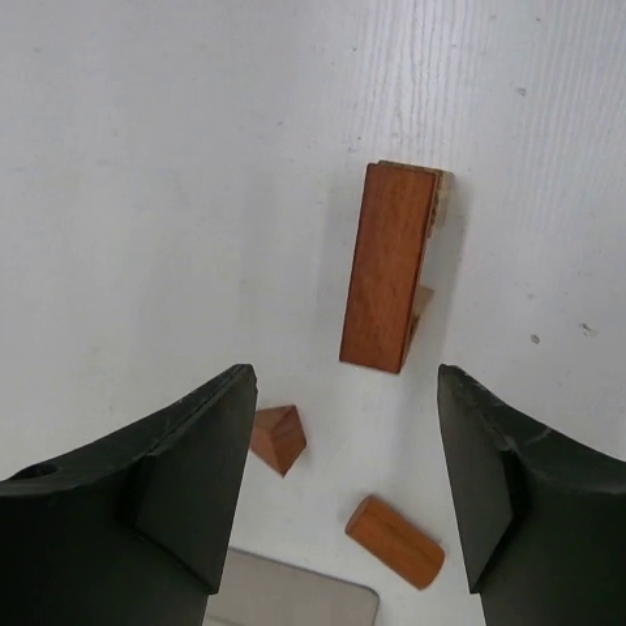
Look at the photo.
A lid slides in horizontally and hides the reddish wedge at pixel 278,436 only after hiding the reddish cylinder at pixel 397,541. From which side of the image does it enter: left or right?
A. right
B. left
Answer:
A. right
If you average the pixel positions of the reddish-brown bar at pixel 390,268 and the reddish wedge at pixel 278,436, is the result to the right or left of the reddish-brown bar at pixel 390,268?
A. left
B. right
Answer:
A. left
